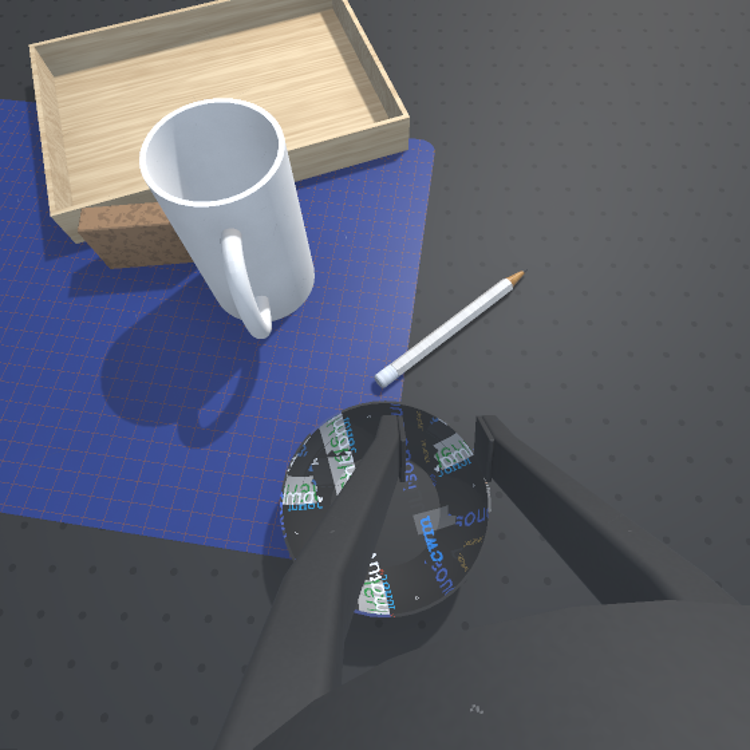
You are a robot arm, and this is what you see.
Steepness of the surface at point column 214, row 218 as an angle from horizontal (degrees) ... 90
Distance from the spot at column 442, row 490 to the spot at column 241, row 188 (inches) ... 9
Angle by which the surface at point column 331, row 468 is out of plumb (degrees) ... 43
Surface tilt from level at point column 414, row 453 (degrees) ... 45
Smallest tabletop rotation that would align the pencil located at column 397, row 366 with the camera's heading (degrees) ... 53
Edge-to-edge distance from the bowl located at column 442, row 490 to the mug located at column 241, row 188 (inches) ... 2
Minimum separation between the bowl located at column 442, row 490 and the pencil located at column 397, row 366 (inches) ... 1
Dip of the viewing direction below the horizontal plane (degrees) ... 68
